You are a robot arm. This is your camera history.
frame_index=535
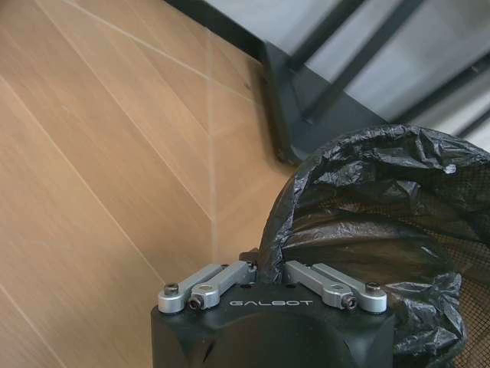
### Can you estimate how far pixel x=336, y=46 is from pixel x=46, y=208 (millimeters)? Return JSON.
{"value_mm": 974}

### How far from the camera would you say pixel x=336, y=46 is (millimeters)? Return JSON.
{"value_mm": 1009}

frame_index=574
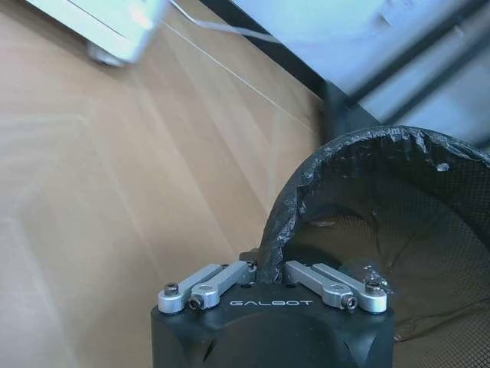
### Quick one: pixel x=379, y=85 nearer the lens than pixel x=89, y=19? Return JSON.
{"value": false}

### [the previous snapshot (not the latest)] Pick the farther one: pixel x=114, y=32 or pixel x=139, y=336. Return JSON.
{"value": "pixel x=114, y=32"}

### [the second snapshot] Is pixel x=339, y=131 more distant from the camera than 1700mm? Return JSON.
{"value": false}

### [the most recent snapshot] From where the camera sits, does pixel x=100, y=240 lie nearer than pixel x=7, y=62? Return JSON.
{"value": true}

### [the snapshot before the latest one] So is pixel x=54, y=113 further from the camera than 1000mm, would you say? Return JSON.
{"value": false}

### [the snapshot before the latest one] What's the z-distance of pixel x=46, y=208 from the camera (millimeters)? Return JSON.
{"value_mm": 389}

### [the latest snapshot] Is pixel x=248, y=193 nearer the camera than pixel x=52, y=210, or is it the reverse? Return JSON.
{"value": "pixel x=52, y=210"}

